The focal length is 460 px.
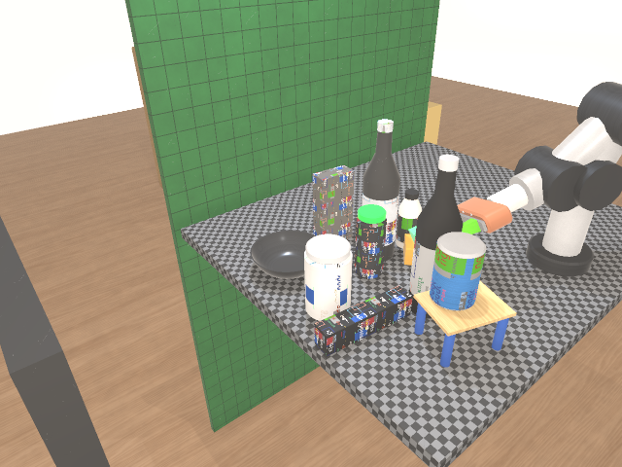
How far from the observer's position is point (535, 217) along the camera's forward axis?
3.846 feet

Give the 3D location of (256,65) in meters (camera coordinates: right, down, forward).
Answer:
(-0.133, -0.406, 1.126)

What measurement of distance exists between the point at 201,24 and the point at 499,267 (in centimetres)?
82.5

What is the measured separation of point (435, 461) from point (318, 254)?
0.352 meters

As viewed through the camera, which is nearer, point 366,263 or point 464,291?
point 464,291

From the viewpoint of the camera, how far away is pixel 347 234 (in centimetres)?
109.3

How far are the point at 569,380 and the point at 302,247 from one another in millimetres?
1324

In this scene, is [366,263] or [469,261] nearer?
[469,261]

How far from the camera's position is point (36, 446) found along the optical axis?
1.553 meters

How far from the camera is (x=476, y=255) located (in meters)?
0.698

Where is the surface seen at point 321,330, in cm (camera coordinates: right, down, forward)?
(1.7, 16.0, 77.0)

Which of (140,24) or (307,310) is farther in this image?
(140,24)

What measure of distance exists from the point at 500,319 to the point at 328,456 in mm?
990

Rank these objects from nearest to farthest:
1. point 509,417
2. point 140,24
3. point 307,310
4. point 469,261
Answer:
point 469,261
point 307,310
point 140,24
point 509,417

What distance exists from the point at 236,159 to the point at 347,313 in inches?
22.61

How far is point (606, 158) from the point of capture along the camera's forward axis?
2.797 feet

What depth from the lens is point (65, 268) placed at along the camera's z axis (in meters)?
2.432

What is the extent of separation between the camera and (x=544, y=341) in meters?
0.804

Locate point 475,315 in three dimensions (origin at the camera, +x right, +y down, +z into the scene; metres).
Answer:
(0.264, 0.131, 0.743)

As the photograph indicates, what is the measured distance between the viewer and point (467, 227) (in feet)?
2.835

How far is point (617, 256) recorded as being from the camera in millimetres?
1020

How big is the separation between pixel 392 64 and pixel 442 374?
0.997 meters

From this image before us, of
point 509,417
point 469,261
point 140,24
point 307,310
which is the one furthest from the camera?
point 509,417
